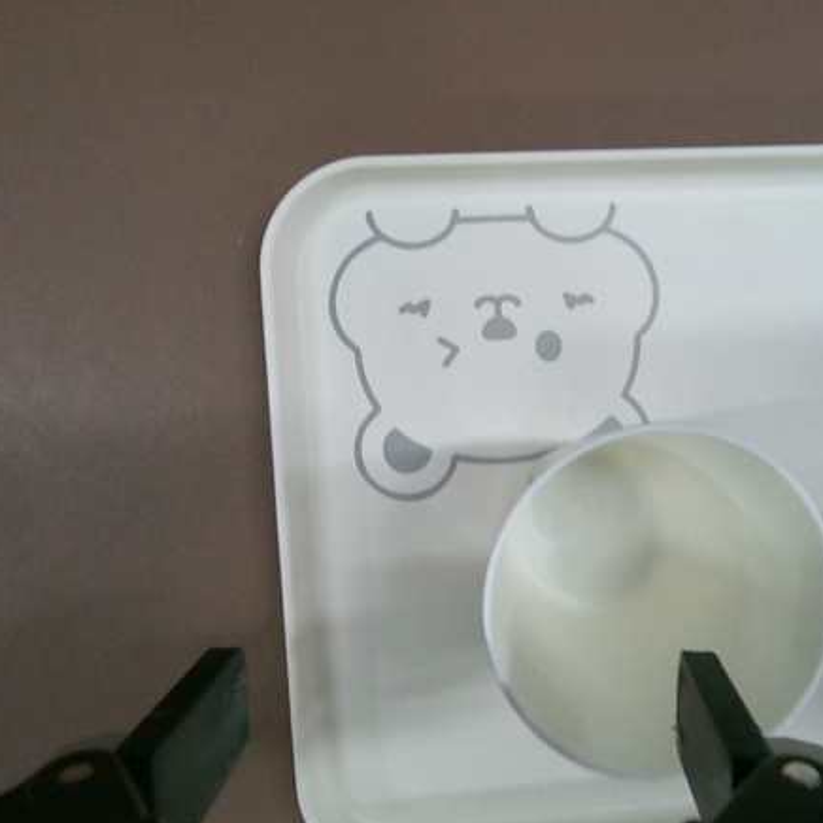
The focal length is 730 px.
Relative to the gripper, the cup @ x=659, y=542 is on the right.
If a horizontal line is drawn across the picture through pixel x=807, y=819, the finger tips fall above it.
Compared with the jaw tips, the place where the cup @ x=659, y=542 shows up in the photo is higher.
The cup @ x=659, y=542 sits 23.7 centimetres from the camera.
